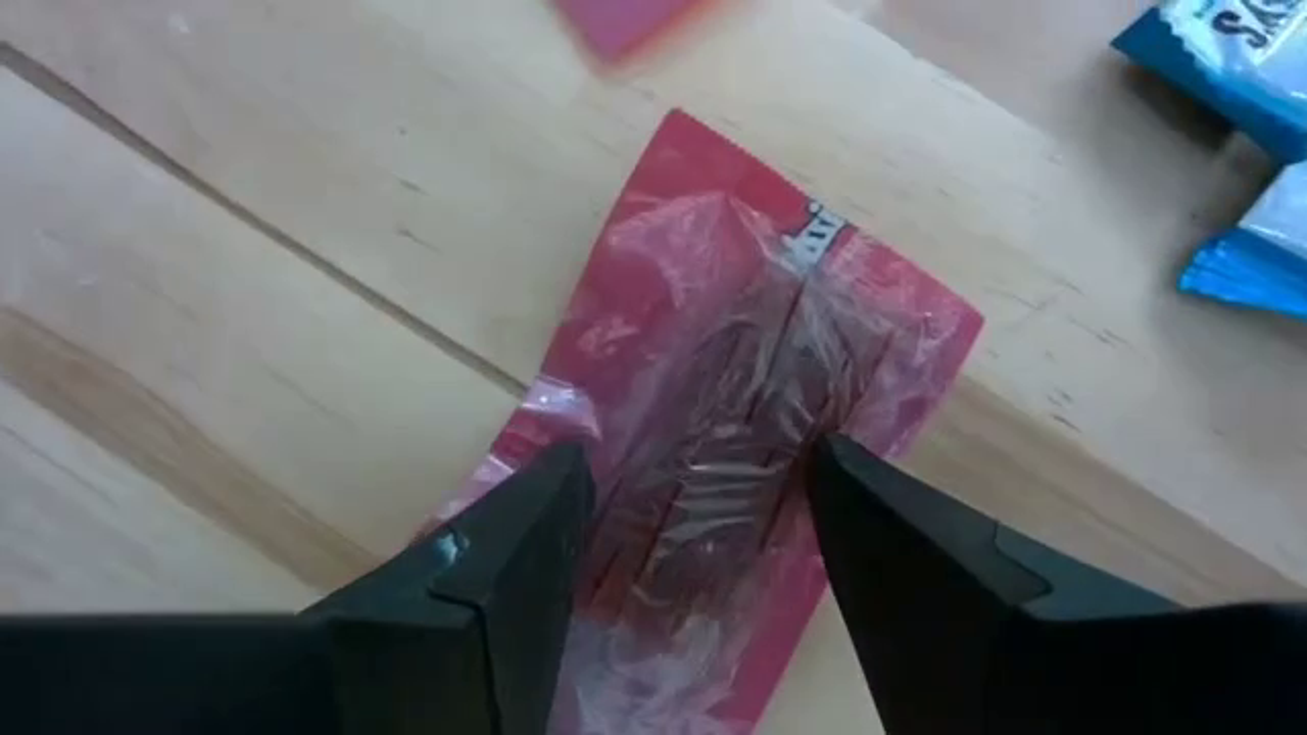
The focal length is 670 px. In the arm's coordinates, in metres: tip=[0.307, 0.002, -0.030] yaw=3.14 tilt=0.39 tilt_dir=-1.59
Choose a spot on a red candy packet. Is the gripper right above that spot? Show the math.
Red candy packet: at (756, 335)
Where the gripper would land: (716, 476)
Offset right in the image: about 0.004 m
Offset up in the image: about 0.023 m
Image right, in the arm's axes = (cos(yaw), sin(yaw)) = (cos(3.14), sin(3.14)) = (-1.000, 0.002)
Image up, in the arm's axes = (-sin(yaw), cos(yaw)) = (-0.002, -1.000)
Move = offset right * image right + offset up * image up = 0.004 * (-1.000, 0.002) + 0.023 * (-0.002, -1.000) = (-0.004, -0.023) m
Target = tip + move = (0.307, 0.002) + (-0.004, -0.023) = (0.303, -0.021) m
Length of the move = sqrt((-0.004)^2 + (-0.023)^2) = 0.023 m
Lined up (within 0.02 m)? 0.023 >= 0.02, so no
